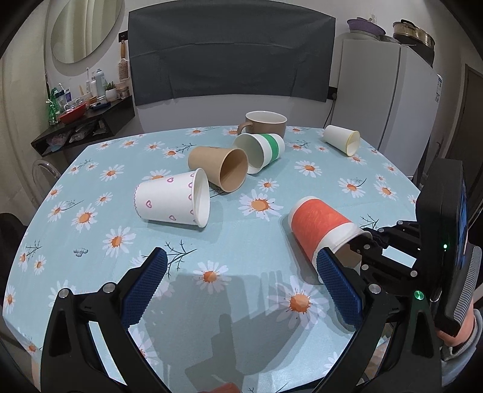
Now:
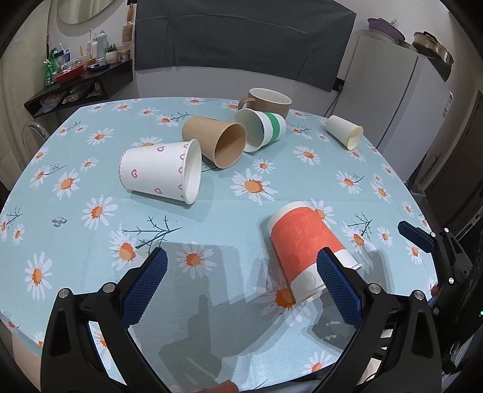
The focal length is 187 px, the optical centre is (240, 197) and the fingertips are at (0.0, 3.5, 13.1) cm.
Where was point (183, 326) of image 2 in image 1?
[207, 345]
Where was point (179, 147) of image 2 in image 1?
[187, 177]
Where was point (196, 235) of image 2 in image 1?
[211, 255]
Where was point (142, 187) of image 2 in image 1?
[157, 216]
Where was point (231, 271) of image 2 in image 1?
[246, 284]
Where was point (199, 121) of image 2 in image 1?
[202, 151]
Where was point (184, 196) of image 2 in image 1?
[196, 221]
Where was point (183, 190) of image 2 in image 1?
[195, 214]
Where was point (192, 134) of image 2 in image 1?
[197, 164]
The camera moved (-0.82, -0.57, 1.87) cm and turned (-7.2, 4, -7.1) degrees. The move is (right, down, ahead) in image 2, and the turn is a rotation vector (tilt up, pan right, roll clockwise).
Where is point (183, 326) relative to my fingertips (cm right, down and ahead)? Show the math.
Same point in image 1: (207, 345)
Lens distortion: too large to triangulate
Depth by eye ≈ 13.2 cm
Right of the camera ≈ -5.2 cm
Down from the camera ≈ 11.7 cm
From the fingertips = (right, down, depth) − fingertips = (-5.2, 11.7, 13.2) − (0.0, 3.5, 13.1) = (-5.2, 8.2, 0.1) cm
Between the fingers? no
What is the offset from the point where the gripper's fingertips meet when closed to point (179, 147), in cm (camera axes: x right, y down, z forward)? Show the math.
Same point in image 1: (187, 177)
Lens distortion: small
Without the rotation = (187, 177) rotated by (7.2, -4, 7.1) degrees = (176, 144)
Shift in x = 176 − 179 = -3 px, too small to triangulate
Depth by eye ≈ 18.1 cm
Right of the camera ≈ -6.3 cm
Down from the camera ≈ -5.1 cm
From the fingertips = (right, down, depth) − fingertips = (-6.3, -5.1, 18.1) − (0.0, 3.5, 13.1) = (-6.3, -8.6, 5.0) cm
Between the fingers? no
